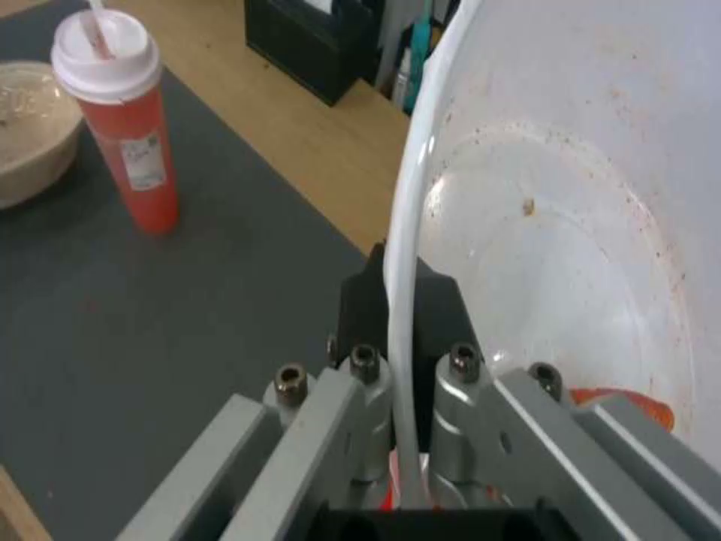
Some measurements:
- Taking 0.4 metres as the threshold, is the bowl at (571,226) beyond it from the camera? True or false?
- False.
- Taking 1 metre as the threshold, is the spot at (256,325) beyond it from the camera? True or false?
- False.
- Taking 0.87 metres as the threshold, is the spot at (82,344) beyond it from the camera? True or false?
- False.
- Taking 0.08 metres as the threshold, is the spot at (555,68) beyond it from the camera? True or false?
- True.
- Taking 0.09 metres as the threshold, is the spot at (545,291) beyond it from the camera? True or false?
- True.
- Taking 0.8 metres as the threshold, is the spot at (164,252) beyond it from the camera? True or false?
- False.
